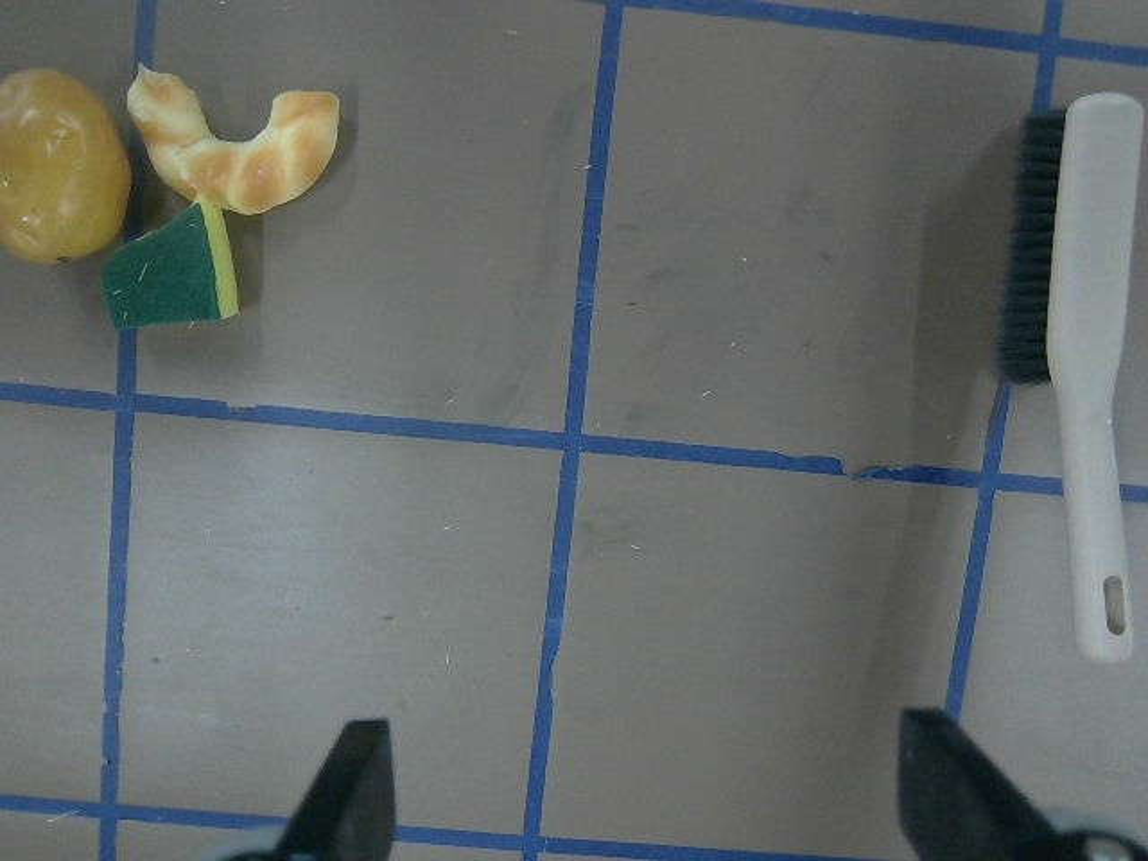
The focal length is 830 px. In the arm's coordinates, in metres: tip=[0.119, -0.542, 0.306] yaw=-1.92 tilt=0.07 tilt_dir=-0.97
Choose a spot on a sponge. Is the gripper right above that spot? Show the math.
Sponge: pixel (173, 277)
Where the gripper would land: (582, 512)
Offset right in the image: about -0.203 m
Offset up in the image: about 0.129 m
Image right, in the arm's axes = (cos(yaw), sin(yaw)) = (cos(-1.92), sin(-1.92)) = (-0.342, -0.940)
Image up, in the arm's axes = (-sin(yaw), cos(yaw)) = (0.940, -0.342)
Move = offset right * image right + offset up * image up = -0.203 * (-0.342, -0.940) + 0.129 * (0.940, -0.342) = (0.191, 0.147) m
Target = tip + move = (0.119, -0.542) + (0.191, 0.147) = (0.310, -0.395) m
Length of the move = sqrt(0.191^2 + 0.147^2) = 0.241 m
Lined up (within 0.02 m)? 0.241 >= 0.02, so no
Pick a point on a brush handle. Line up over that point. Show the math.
Brush handle: pixel (1105, 121)
Where the gripper would land: (582, 512)
Offset right in the image: about 0.265 m
Offset up in the image: about 0.196 m
Image right, in the arm's axes = (cos(yaw), sin(yaw)) = (cos(-1.92), sin(-1.92)) = (-0.342, -0.940)
Image up, in the arm's axes = (-sin(yaw), cos(yaw)) = (0.940, -0.342)
Move = offset right * image right + offset up * image up = 0.265 * (-0.342, -0.940) + 0.196 * (0.940, -0.342) = (0.094, -0.316) m
Target = tip + move = (0.119, -0.542) + (0.094, -0.316) = (0.213, -0.858) m
Length of the move = sqrt(0.094^2 + (-0.316)^2) = 0.330 m
Lined up before moving (within 0.02 m)? 0.330 >= 0.02, so no
